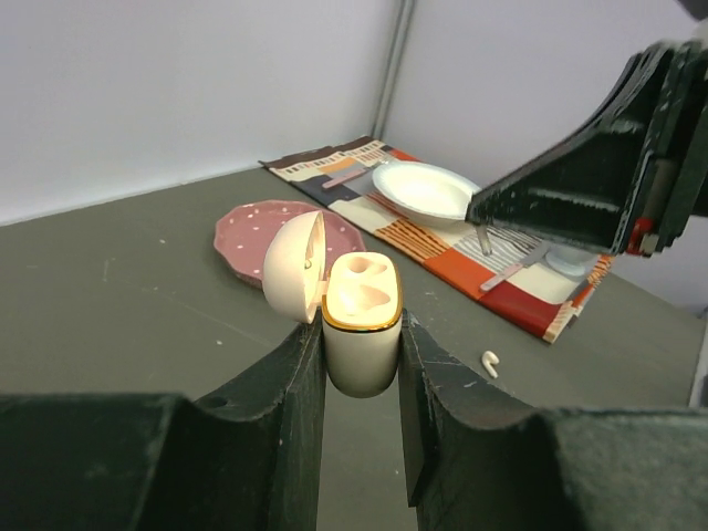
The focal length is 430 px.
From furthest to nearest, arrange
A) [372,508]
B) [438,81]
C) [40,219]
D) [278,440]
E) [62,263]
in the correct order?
[438,81]
[40,219]
[62,263]
[372,508]
[278,440]

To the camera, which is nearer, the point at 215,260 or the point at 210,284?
the point at 210,284

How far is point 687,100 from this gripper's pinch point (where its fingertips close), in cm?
18.2

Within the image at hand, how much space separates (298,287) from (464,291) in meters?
0.501

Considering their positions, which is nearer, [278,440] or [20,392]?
[278,440]

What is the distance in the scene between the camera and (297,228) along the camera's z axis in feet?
0.392

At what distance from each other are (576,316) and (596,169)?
430 millimetres

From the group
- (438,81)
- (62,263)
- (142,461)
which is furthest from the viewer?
(438,81)

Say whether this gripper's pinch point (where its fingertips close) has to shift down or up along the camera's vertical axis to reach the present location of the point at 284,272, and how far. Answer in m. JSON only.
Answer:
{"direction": "up", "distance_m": 0.017}

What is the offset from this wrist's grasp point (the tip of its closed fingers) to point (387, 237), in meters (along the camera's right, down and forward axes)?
(0.041, -0.063, 0.500)

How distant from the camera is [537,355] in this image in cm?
51.7

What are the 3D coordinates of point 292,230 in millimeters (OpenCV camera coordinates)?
(-18, -10, 119)

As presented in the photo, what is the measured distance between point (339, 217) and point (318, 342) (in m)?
0.526

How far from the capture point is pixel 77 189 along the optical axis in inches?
22.72

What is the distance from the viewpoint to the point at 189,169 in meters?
0.692

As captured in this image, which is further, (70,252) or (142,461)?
(70,252)

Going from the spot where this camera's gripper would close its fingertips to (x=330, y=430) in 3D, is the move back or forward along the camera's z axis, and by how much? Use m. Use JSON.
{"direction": "forward", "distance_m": 0.232}

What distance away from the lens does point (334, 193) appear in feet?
2.422

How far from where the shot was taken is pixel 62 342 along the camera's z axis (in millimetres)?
396

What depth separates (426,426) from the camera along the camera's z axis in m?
0.073

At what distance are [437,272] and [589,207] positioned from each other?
37.8 centimetres

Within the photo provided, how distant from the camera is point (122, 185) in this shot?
2.035 ft

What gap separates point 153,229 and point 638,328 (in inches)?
26.77

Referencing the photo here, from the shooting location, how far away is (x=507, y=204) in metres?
0.246

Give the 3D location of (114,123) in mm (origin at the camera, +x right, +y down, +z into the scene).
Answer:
(-327, -190, 570)

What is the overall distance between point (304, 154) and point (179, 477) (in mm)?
845

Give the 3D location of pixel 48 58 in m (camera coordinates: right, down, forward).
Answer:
(-0.351, -0.234, 0.481)
